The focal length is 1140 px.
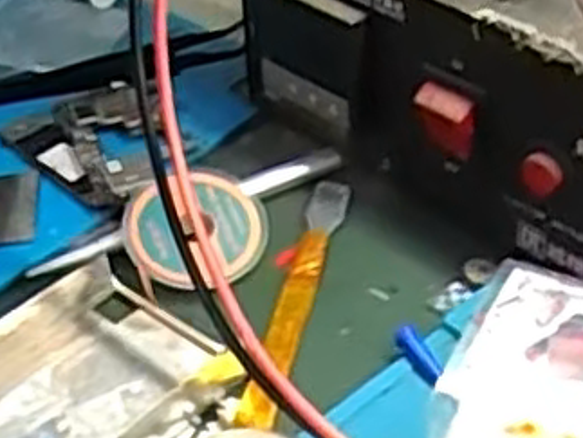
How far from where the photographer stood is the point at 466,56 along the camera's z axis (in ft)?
1.070

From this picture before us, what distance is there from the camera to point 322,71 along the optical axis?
37.5 cm

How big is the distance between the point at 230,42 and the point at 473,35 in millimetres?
159

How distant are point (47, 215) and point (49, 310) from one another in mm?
54

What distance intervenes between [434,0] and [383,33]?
26 millimetres

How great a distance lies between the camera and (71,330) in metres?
0.358

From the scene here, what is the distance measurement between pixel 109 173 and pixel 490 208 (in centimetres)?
13.1

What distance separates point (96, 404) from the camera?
0.330 meters

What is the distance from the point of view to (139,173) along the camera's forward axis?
390 millimetres

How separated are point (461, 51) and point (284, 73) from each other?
79mm

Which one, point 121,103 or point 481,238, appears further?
point 121,103

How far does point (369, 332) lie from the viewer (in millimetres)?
346

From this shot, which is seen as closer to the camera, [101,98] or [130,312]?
[130,312]

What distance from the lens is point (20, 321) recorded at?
343 mm

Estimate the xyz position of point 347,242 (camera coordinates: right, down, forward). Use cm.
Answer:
(1.8, 0.8, 37.5)

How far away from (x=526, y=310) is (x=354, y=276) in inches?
3.00

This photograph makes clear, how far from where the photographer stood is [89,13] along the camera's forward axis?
48.7 cm

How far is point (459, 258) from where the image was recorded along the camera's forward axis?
359mm

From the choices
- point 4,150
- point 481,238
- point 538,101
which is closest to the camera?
point 538,101

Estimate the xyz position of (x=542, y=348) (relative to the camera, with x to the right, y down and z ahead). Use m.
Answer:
(0.064, 0.033, 0.291)

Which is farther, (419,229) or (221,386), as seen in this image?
(419,229)

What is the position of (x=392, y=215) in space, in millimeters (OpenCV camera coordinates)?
(34, -1, 382)

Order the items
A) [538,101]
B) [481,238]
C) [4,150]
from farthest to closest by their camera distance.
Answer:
[4,150], [481,238], [538,101]
